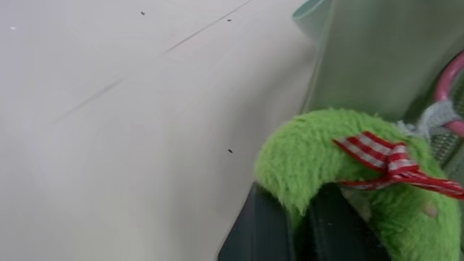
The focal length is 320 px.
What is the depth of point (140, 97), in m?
0.232
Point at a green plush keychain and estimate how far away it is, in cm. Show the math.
Location: (388, 171)
Opposite edges: (280, 128), (458, 253)
Apparent size = √((458 - 280)² + (253 - 128)²) = 218 px
Physical size ≈ 5.4 cm
Distance = focal length · physical size / apparent size = 320 · 5.4 / 218 = 7.9 cm
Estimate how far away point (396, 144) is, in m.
0.079
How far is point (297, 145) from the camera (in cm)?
7.7
